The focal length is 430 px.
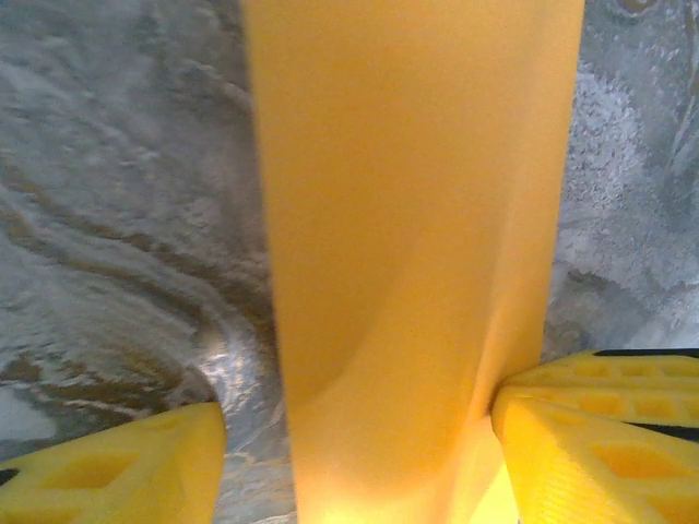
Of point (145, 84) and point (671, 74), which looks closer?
point (145, 84)

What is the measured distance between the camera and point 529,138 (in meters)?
0.10

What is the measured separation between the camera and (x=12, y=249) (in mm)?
68

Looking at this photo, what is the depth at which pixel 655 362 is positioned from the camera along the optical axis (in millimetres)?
128

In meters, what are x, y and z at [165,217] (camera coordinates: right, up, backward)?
(-0.034, 0.008, -0.076)

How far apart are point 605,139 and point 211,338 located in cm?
11.6

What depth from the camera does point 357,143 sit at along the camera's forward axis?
8.7 cm

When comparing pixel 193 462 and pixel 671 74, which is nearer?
pixel 193 462

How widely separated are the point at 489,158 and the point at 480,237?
0.063 ft

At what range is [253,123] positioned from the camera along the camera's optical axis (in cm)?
7.8

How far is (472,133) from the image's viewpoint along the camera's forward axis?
9.6 cm

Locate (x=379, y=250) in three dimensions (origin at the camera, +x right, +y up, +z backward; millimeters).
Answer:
(6, 3, -97)

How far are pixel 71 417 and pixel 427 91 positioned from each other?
0.10 meters

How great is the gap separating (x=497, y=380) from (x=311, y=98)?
0.10 metres

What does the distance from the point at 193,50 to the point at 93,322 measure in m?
0.05

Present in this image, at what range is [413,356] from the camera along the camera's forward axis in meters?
0.11

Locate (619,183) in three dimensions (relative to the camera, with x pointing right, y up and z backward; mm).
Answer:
(80, 24, -128)

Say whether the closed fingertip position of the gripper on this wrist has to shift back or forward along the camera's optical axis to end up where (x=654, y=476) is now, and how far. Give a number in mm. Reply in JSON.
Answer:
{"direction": "back", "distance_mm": 26}

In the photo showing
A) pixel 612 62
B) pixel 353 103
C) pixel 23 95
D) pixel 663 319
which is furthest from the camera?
pixel 663 319

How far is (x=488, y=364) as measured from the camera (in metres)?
0.12

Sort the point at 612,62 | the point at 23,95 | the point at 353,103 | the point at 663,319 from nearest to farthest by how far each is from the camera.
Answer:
1. the point at 23,95
2. the point at 353,103
3. the point at 612,62
4. the point at 663,319

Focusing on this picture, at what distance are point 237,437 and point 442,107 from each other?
8.7 cm

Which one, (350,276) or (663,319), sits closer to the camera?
(350,276)

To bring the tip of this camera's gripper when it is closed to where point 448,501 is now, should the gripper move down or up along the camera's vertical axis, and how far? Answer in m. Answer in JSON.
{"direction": "down", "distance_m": 0.042}

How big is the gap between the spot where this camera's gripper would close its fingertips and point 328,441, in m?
0.02

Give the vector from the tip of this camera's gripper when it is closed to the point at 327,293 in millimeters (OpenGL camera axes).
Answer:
(-8, 28, -3)

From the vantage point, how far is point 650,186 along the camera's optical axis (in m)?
0.14
